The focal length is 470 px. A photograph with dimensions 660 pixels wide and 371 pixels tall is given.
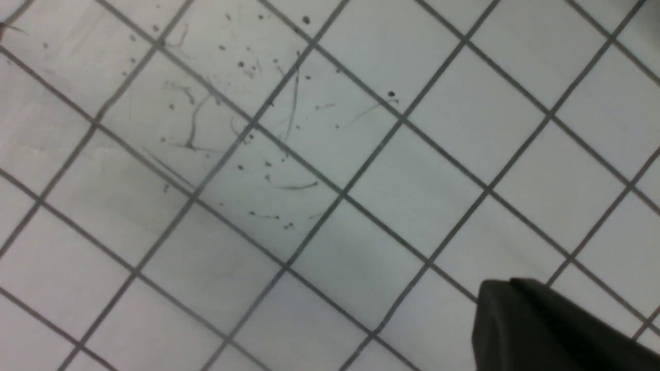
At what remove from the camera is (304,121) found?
188 mm

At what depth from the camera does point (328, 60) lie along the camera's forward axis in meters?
0.19

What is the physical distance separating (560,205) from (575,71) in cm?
5.5

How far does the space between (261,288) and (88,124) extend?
0.309ft

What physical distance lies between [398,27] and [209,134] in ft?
0.28

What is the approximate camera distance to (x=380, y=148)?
0.625 ft

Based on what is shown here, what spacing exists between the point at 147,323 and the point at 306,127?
0.342 ft

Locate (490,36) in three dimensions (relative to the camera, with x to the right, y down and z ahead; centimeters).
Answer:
(6.0, -6.3, 18.8)

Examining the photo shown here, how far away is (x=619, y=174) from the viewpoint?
0.20 meters

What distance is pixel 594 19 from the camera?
0.19m

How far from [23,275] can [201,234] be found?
7.3cm

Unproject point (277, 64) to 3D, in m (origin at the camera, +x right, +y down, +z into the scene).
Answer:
(-0.025, -0.051, 0.185)

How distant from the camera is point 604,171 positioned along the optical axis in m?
0.20

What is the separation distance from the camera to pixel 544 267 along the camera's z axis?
7.85 inches

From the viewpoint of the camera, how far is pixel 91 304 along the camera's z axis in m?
0.19

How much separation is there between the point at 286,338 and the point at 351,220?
0.187 feet

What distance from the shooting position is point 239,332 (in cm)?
19.6

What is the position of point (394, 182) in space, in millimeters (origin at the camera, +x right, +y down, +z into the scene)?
(23, -5, 192)
